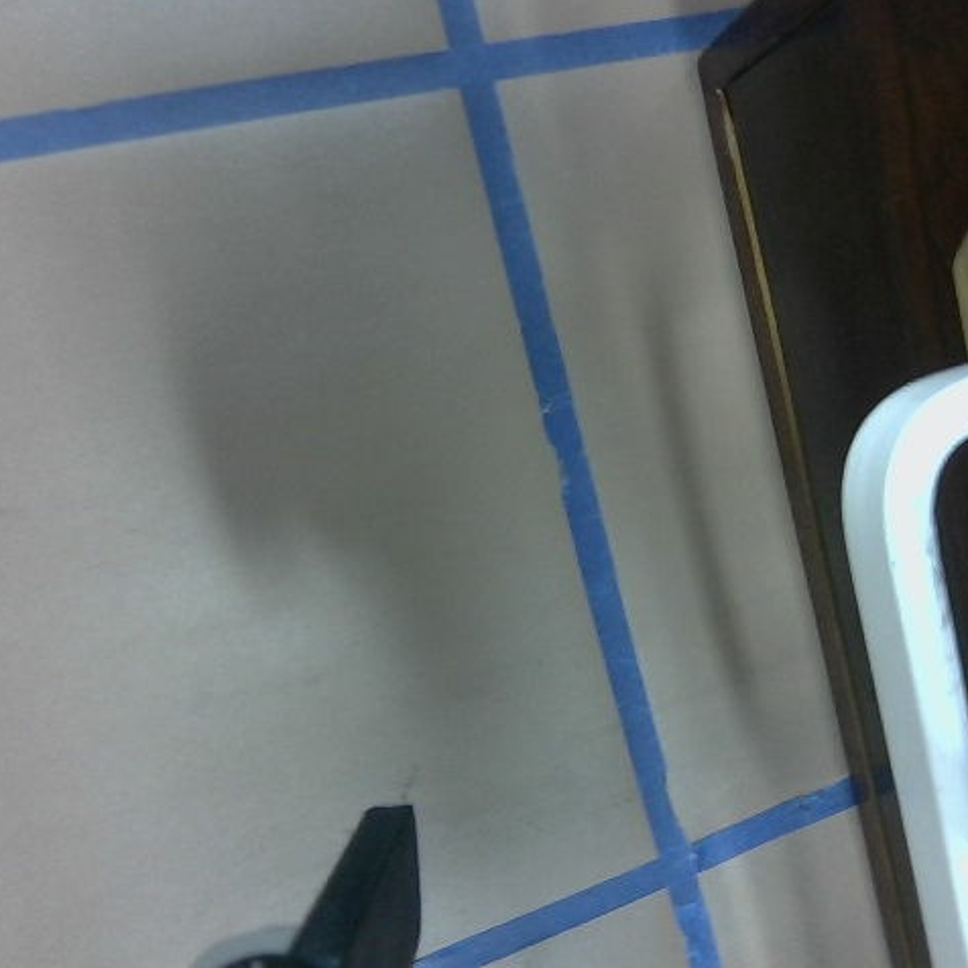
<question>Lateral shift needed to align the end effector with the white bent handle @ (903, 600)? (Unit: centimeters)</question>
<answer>Right by 3.1 centimeters</answer>
